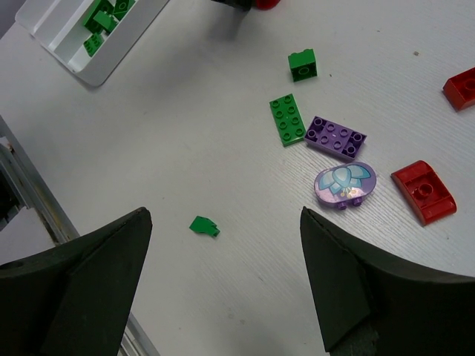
To place the purple plate at (336, 138) at the small green lego at (204, 226), would a person move it down or up in the picture?
Down

Looking at this image, which object is farther from the gripper's fingertips: the rounded purple lego at (345, 183) or the green plate at (286, 119)?
The green plate

are the fingers sitting to the right of the red curved lego at (422, 190)? Write 1 for yes and 0 for no.
0

Moving the small green lego at (204, 226) horizontally to reach the purple plate at (336, 138): right or left?
Right

To be placed on the red curved lego at (422, 190), does the green plate at (286, 119) have to go down or up in the frame?
Down

